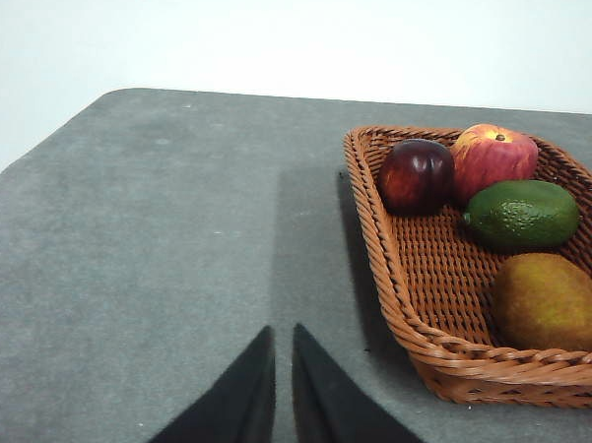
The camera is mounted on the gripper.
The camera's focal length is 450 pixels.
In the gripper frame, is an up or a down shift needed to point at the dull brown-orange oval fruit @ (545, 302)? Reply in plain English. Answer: To aim directly at the dull brown-orange oval fruit @ (545, 302), the end effector must shift, in its own frame, down.
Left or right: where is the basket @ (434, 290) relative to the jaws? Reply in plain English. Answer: Relative to the gripper, the basket @ (434, 290) is on the right.
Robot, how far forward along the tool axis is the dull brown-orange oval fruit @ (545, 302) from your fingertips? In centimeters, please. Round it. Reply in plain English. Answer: Depth-wise, along the approach, the dull brown-orange oval fruit @ (545, 302) lies in front of the fingers by 11 centimeters.
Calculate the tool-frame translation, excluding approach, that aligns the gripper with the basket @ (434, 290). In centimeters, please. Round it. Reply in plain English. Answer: The in-plane displacement from the gripper axis to the basket @ (434, 290) amounts to 10 centimeters to the right and 8 centimeters down.
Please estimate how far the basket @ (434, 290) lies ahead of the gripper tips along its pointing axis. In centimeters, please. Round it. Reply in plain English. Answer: The along-axis distance from the fingertips to the basket @ (434, 290) works out to 17 centimeters.
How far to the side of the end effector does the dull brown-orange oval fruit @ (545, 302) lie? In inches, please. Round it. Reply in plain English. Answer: Seen from the wrist camera, the dull brown-orange oval fruit @ (545, 302) is offset from the fingertips by 5 inches to the right.
